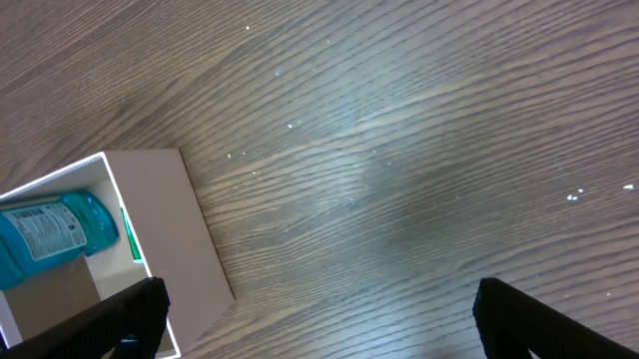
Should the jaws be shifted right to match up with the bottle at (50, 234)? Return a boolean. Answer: false
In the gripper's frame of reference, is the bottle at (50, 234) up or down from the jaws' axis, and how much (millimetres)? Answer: It's 115 millimetres down.
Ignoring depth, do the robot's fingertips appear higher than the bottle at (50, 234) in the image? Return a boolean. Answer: False.
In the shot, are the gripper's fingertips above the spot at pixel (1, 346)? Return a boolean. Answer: True.
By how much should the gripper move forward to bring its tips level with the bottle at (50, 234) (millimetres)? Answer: Around 196 millimetres forward.
